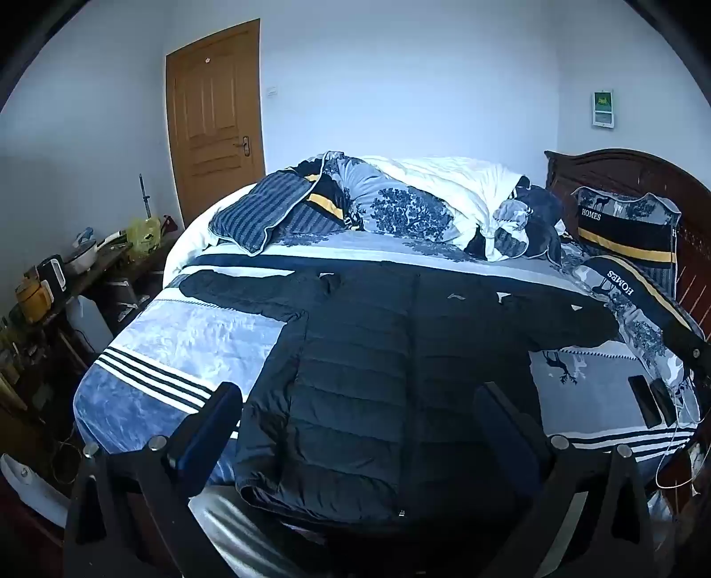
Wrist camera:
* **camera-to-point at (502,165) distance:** 105.1 cm
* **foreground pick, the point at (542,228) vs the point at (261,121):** The point at (542,228)
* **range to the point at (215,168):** 196.8 cm
